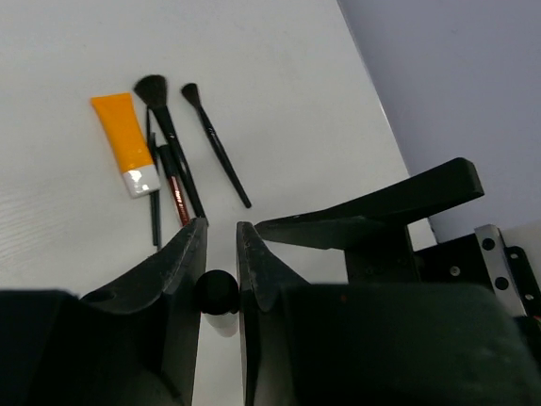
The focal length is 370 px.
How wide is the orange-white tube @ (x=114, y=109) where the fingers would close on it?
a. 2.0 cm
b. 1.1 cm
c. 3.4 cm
c
